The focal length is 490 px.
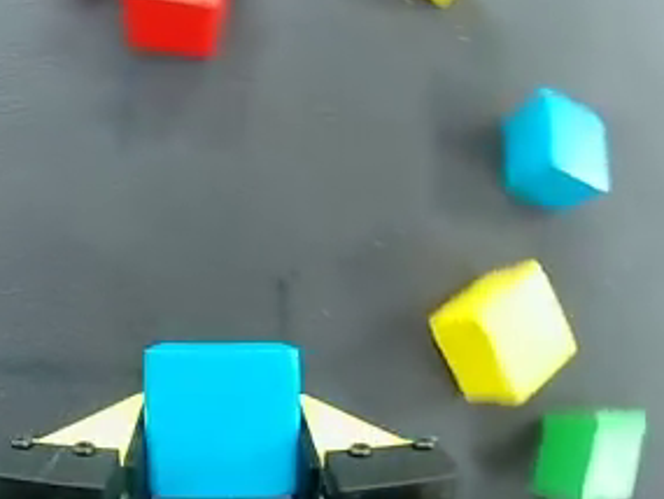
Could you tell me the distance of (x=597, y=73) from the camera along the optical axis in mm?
220

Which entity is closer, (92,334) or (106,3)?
(92,334)

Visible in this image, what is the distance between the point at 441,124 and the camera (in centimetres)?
18.0

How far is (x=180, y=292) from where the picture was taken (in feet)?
0.463

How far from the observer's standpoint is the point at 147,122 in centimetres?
14.8

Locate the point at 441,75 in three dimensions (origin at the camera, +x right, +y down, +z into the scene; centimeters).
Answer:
(4.6, -6.8, 18.6)

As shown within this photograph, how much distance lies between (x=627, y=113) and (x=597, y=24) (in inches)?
2.19

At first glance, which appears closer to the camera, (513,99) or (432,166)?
(432,166)

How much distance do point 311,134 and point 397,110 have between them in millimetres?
36

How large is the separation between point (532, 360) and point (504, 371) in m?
0.011

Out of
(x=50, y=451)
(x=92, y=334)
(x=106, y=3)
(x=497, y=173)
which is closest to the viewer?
(x=50, y=451)

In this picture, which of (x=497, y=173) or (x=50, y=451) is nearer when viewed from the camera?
(x=50, y=451)

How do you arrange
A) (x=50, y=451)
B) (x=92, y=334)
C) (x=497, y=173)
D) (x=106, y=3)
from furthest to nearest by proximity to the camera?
(x=497, y=173), (x=106, y=3), (x=92, y=334), (x=50, y=451)

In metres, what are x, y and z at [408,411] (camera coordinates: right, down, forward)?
(0.027, 0.053, 0.155)

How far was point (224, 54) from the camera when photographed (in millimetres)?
161

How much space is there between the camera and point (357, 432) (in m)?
0.091

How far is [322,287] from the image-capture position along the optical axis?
0.506ft

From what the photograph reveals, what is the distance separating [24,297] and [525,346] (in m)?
0.151

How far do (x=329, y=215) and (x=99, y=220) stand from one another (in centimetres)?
7.3

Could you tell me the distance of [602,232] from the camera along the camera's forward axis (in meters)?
0.196

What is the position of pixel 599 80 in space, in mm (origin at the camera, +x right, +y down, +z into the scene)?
(145, -82, 219)

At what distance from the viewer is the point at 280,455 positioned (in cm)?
9.3

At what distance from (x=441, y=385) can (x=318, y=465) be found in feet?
0.289
